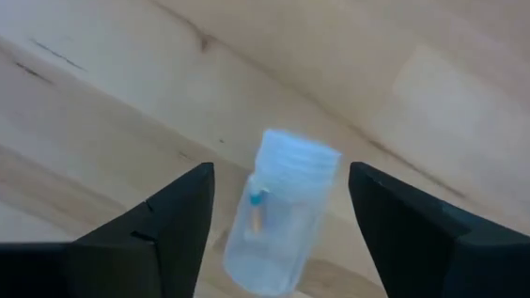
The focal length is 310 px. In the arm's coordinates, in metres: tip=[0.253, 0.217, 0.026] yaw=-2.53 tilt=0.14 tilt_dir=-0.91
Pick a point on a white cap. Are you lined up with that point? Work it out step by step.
White cap: at (296, 161)
Where the gripper would land: (284, 155)
Offset right in the picture ≈ 0.005 m
Offset up in the picture ≈ -0.003 m
Picture right, in the arm's axes = (cos(yaw), sin(yaw)) = (cos(-2.53), sin(-2.53)) = (-0.819, -0.574)
Picture up, in the arm's axes = (-sin(yaw), cos(yaw)) = (0.574, -0.819)
Move = offset right · picture right + offset up · picture up = 0.005 · (-0.819, -0.574) + (-0.003) · (0.574, -0.819) = (-0.006, 0.000) m
Target = tip + move = (0.253, 0.217) + (-0.006, 0.000) = (0.247, 0.217) m
Length of the move = √((-0.006)² + 0.000²) = 0.006 m
Lined up (within 0.02 m)? 0.006 < 0.02, so yes
